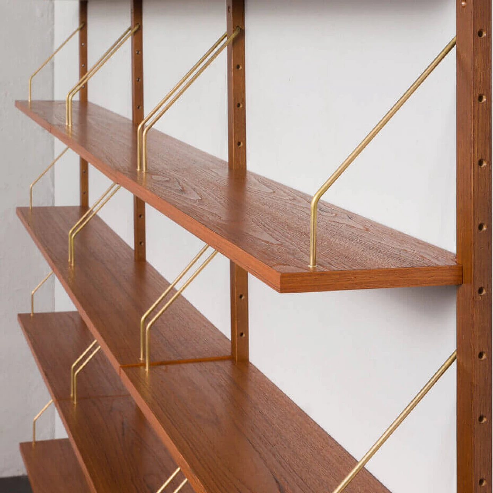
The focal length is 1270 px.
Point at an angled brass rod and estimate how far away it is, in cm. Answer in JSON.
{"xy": [366, 143], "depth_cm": 127.9}
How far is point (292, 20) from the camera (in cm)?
170.1
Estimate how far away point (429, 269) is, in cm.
127.1
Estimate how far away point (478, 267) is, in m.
1.292
